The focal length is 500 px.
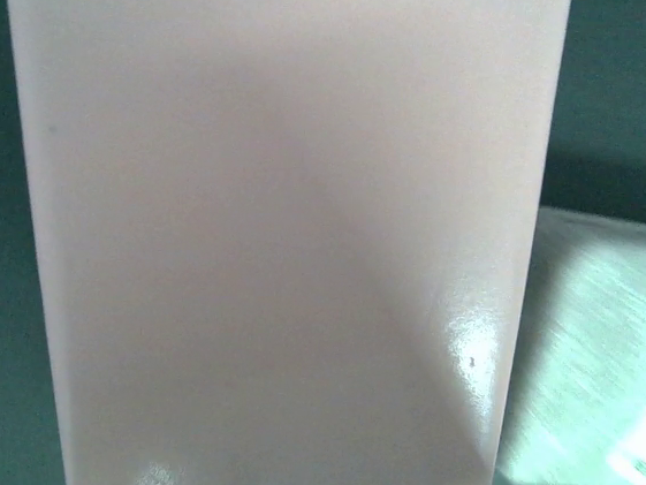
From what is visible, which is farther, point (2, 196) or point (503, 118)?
point (2, 196)

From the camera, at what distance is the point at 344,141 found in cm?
7.1

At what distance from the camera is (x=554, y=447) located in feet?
0.390

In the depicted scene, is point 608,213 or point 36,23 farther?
point 608,213

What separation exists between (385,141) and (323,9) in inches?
0.77

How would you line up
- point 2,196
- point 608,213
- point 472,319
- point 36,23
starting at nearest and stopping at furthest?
point 36,23
point 472,319
point 2,196
point 608,213

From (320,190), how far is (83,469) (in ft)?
0.198

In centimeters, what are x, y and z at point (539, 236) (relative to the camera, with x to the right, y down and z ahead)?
(4.9, -0.1, 11.6)

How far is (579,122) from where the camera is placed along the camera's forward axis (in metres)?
0.135

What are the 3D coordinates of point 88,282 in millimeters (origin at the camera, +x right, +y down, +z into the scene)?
(-35, 6, 73)

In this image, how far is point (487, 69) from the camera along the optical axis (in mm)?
72

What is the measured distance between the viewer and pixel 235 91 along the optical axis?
6.7 centimetres

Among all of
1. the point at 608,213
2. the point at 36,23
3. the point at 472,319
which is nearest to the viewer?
the point at 36,23

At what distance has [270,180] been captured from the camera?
0.071 metres

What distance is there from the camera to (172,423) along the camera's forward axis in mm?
80

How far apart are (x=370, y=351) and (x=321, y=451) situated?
0.020 m

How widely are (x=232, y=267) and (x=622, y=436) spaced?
10.4 centimetres

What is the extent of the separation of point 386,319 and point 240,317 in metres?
0.023

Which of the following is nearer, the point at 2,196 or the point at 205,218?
the point at 205,218

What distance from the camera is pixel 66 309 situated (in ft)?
0.241

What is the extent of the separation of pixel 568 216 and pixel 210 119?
99 mm

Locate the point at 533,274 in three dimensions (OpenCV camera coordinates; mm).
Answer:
(46, 7, 114)

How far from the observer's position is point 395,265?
0.078m
